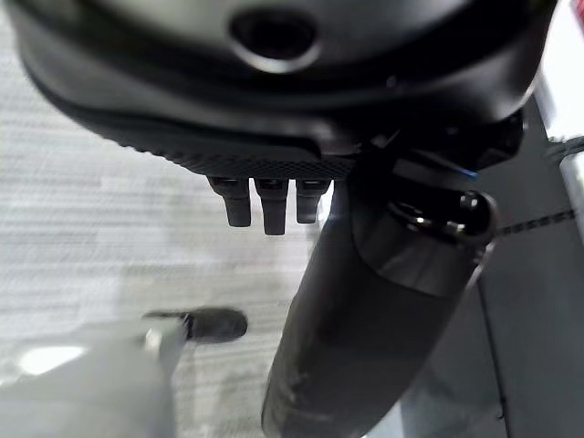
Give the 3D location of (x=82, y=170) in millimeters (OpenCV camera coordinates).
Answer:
(-439, -118, 551)

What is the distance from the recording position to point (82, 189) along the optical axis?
1.786ft

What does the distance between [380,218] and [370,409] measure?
5.7 centimetres

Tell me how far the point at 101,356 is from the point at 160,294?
1.132 feet

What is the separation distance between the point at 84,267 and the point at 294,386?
1.943 feet

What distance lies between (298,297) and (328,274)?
0.020 meters

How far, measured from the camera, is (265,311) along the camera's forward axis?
0.595 meters

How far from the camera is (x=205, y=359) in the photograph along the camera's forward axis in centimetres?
54.7

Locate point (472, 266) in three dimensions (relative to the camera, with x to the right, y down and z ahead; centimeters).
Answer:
(3.6, 0.8, 6.0)

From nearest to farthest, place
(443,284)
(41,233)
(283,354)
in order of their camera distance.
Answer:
1. (443,284)
2. (283,354)
3. (41,233)

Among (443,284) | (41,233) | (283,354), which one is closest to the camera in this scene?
(443,284)

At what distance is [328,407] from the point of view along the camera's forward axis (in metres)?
0.085

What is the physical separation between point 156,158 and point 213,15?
0.639m

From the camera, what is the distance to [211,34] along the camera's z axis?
1.80 inches

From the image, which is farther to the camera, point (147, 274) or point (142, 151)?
point (147, 274)

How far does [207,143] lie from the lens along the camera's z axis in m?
0.062

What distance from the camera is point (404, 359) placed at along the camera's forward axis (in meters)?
0.071

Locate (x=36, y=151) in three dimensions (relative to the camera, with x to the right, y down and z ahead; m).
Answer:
(-0.519, -0.150, 0.535)

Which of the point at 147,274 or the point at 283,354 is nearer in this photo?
the point at 283,354

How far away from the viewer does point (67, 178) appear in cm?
54.0

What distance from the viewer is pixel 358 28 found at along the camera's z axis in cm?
4.6

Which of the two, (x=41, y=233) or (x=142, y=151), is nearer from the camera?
(x=142, y=151)

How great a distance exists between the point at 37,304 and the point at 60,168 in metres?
0.257
